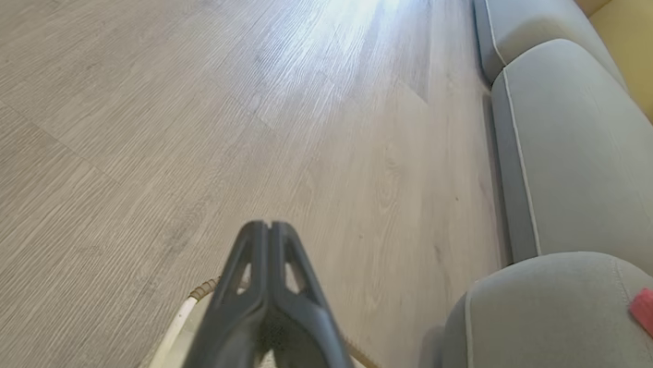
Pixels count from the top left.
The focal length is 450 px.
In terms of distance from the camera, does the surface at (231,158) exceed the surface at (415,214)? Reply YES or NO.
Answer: NO.
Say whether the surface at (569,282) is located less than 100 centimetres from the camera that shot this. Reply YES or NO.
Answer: YES.
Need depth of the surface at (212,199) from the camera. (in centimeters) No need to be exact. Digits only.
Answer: 67
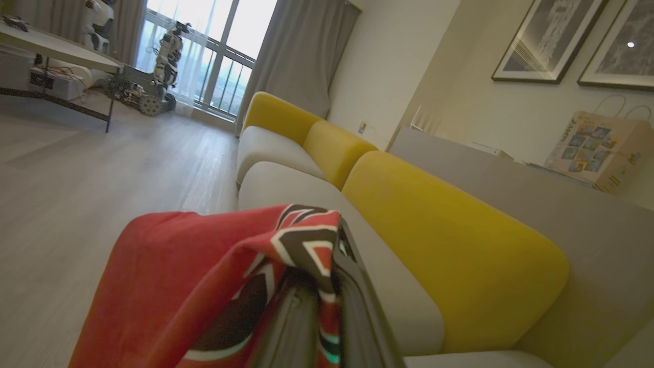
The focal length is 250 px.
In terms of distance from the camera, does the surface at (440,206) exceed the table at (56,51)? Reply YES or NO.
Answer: NO.
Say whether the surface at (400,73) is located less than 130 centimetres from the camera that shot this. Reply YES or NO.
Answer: NO.
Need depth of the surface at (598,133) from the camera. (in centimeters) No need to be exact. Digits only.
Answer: 99
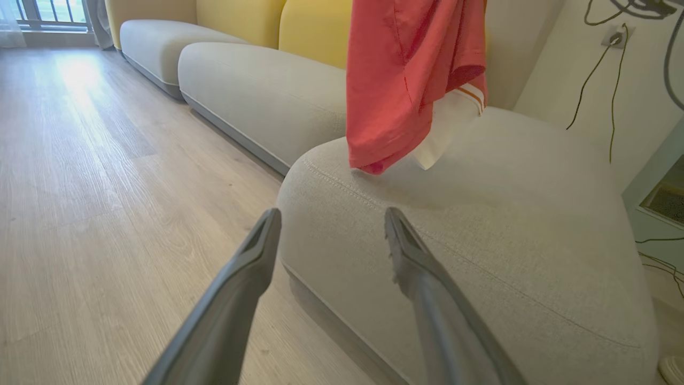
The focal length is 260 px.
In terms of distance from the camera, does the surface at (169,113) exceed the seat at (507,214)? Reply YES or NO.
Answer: YES.
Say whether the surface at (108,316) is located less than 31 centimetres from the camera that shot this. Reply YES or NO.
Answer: NO.
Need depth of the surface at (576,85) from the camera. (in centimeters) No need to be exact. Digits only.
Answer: 112
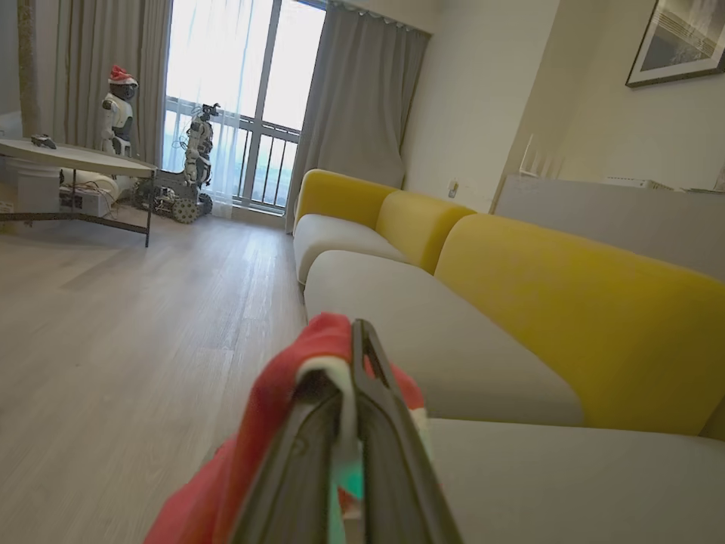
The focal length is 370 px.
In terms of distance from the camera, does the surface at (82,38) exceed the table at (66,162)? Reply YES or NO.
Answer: YES.
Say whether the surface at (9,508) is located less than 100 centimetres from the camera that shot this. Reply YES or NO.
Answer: YES.
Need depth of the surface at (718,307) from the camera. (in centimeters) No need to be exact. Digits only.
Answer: 82
